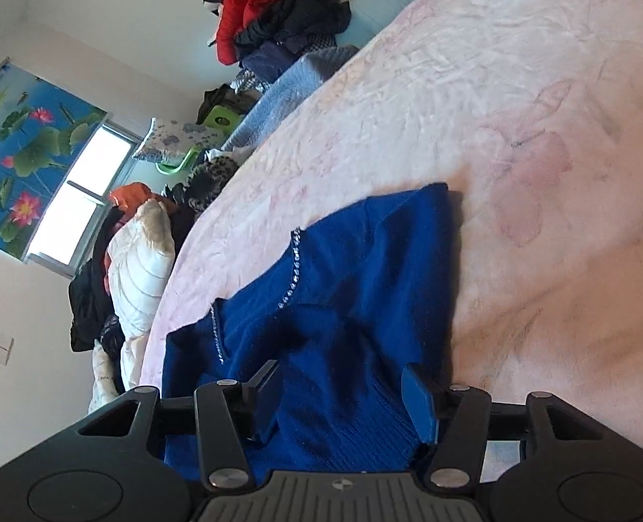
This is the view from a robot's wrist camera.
**Question:** What's the distance to the white pillow near (139, 266) from the camera position, in centimeters? Round it.
**Answer:** 83 cm

**Question:** What's the camera depth reading for the point at (350, 256), in centimeters? Round it.
**Answer:** 26 cm

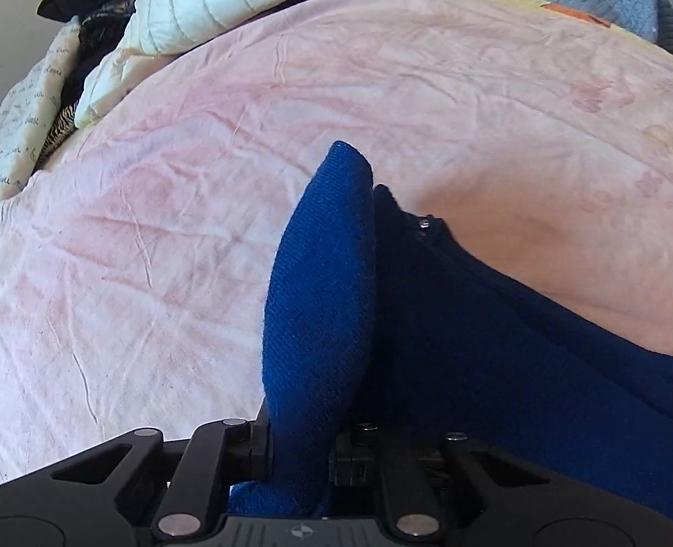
**Question:** What's the distance to the pink bedsheet near (142, 274) from the camera position, in centimeters? Round it.
**Answer:** 29 cm

**Question:** What's the camera depth reading for the point at (4, 83), in centimeters? Round it.
**Answer:** 121 cm

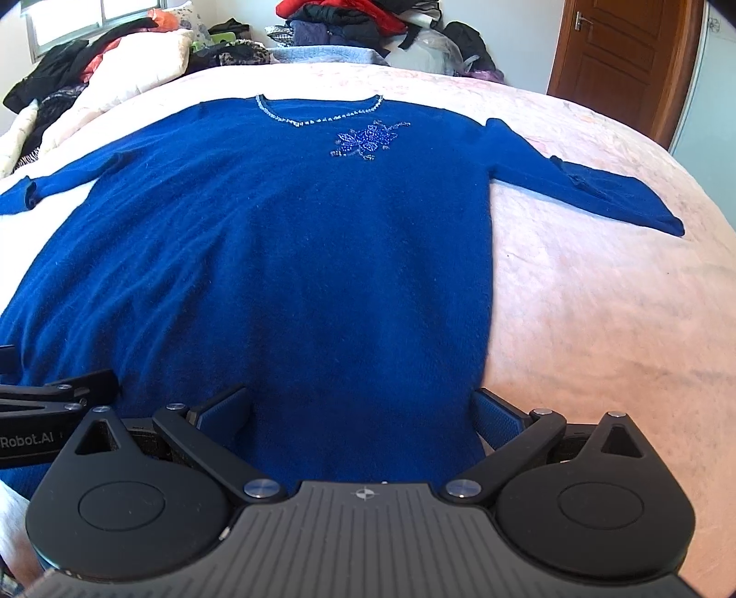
**Question:** What's the distance to the pale bed near (598, 313) from the camera position, in centimeters? Round it.
**Answer:** 17 cm

**Question:** What's the camera depth reading for the point at (401, 48), in centimeters? Round it.
**Answer:** 145 cm

